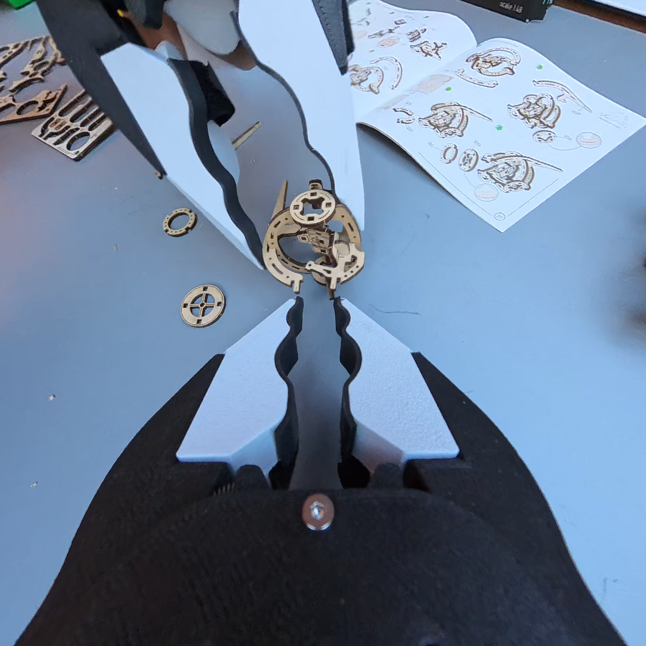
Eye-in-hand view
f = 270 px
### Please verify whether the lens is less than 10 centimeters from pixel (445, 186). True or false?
false

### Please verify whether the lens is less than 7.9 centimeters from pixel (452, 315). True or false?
false

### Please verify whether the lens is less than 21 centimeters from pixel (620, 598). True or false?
true

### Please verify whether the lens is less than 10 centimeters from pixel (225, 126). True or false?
false

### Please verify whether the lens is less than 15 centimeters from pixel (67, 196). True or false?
false

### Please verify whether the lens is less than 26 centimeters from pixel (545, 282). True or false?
true

